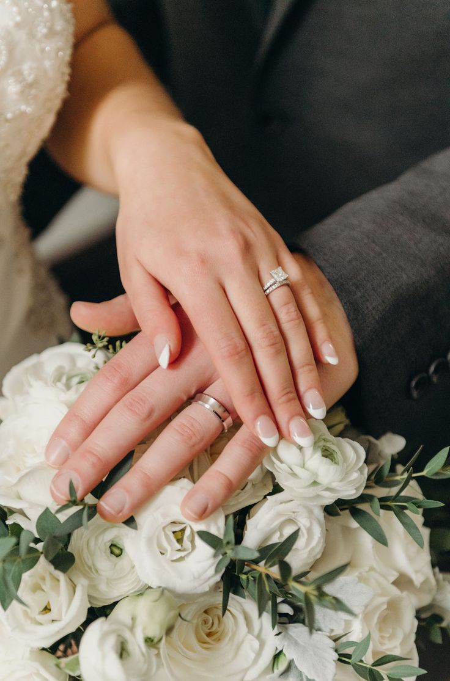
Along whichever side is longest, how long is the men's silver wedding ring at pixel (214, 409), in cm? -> 2.4 cm.
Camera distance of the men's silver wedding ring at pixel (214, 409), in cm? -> 38.8 cm.
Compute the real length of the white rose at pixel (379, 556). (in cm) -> 5.1 cm.
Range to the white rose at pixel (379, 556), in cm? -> 34.5 cm.
